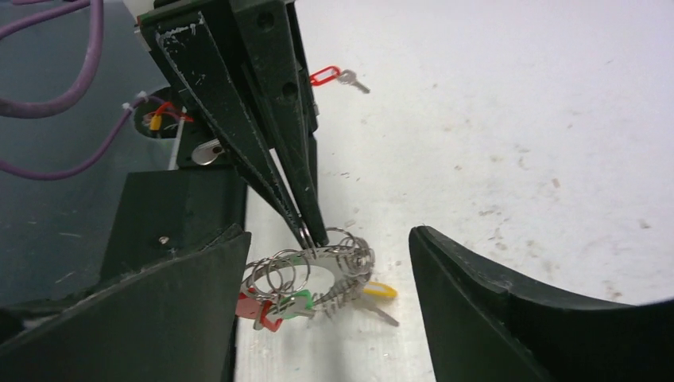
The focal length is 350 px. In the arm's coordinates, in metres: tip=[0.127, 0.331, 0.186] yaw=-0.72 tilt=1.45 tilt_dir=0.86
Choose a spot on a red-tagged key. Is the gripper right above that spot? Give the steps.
Red-tagged key: pixel (326, 75)
Spot straight below the gripper: (332, 325)
Error right in the image ≈ -0.011 m
Error up in the image ≈ 0.330 m
Image right, in the arm's axes = (cos(yaw), sin(yaw)) = (cos(-0.72), sin(-0.72)) = (0.752, -0.659)
Image up, in the arm's axes = (-sin(yaw), cos(yaw)) = (0.659, 0.752)
Move = error right · image right + error up · image up = -0.011 · (0.752, -0.659) + 0.330 · (0.659, 0.752) = (0.209, 0.255) m
Goal = tip + move = (0.127, 0.331) + (0.209, 0.255) = (0.336, 0.586) m
Distance to move = √(0.209² + 0.255²) = 0.330 m
Lined up (within 0.02 m)? 0.330 ≥ 0.02, so no
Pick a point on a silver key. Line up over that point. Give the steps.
Silver key: pixel (347, 77)
Spot straight below the gripper: (332, 325)
Error right in the image ≈ 0.018 m
Error up in the image ≈ 0.323 m
Image right, in the arm's axes = (cos(yaw), sin(yaw)) = (cos(-0.72), sin(-0.72)) = (0.752, -0.659)
Image up, in the arm's axes = (-sin(yaw), cos(yaw)) = (0.659, 0.752)
Move = error right · image right + error up · image up = 0.018 · (0.752, -0.659) + 0.323 · (0.659, 0.752) = (0.226, 0.231) m
Goal = tip + move = (0.127, 0.331) + (0.226, 0.231) = (0.353, 0.562) m
Distance to move = √(0.226² + 0.231²) = 0.323 m
Lined up before the move (within 0.02 m)? 0.323 ≥ 0.02, so no
